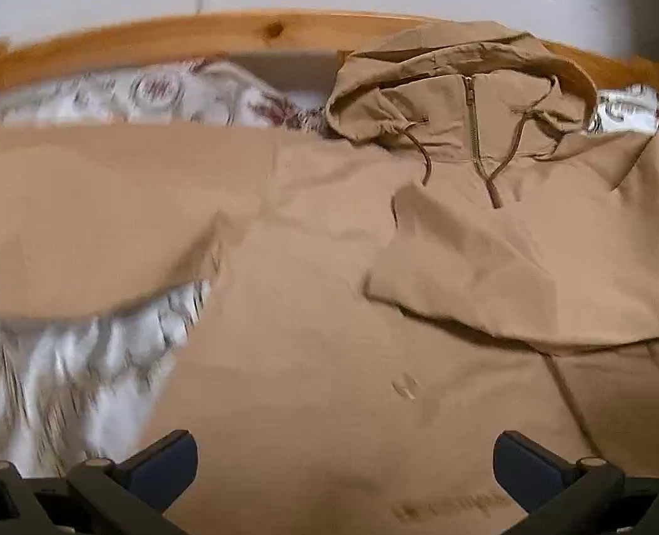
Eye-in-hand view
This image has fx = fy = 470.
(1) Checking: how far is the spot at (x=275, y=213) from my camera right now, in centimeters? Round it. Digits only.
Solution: 44
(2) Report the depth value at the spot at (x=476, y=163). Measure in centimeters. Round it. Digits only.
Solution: 52
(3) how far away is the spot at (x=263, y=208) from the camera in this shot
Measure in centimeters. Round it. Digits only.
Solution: 44
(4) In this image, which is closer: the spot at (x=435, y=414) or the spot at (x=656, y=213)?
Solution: spot at (x=435, y=414)
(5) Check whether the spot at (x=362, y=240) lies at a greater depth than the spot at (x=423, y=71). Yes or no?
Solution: No.
